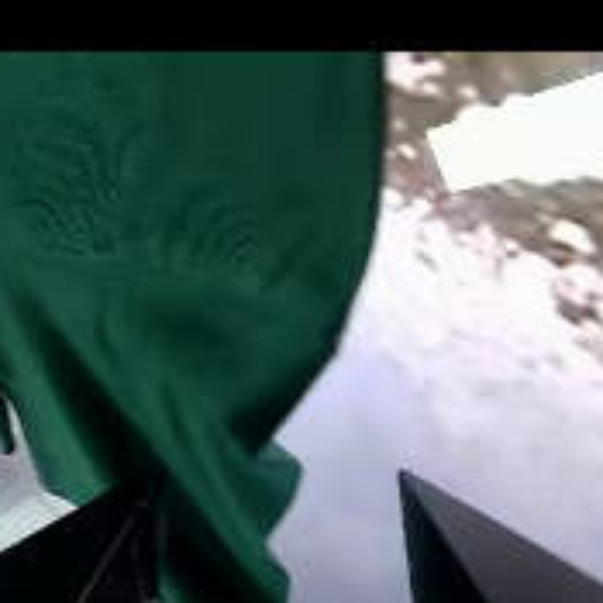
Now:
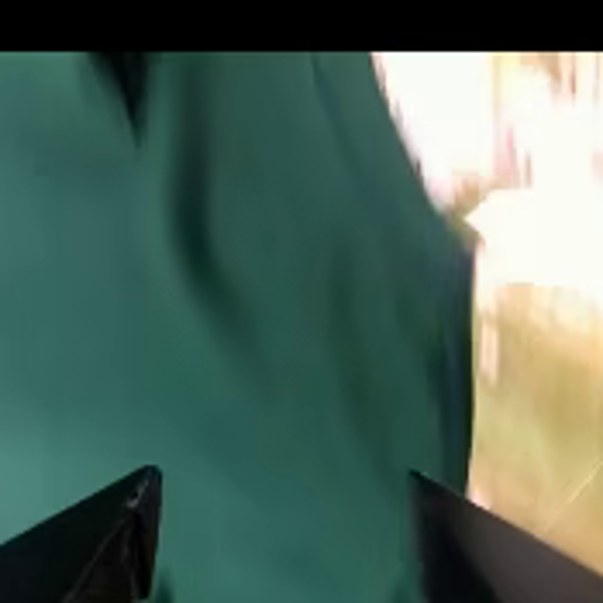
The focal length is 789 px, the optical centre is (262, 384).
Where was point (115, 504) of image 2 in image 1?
on the gripper
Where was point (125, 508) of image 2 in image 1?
on the gripper
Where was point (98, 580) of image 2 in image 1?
on the gripper
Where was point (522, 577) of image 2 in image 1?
on the gripper
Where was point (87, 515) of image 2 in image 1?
on the gripper
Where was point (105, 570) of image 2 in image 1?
on the gripper
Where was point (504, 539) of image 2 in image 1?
on the gripper
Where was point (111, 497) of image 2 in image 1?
on the gripper
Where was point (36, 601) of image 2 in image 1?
on the gripper
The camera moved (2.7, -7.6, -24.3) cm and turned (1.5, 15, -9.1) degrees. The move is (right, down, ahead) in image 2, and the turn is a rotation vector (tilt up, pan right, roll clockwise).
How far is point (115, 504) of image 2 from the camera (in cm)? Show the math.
Match in image 1: it moves with the camera, so can't triangulate
Estimated depth ≈ 16.8 cm
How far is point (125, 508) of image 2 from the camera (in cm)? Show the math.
Match in image 1: it moves with the camera, so can't triangulate
Estimated depth ≈ 16.8 cm
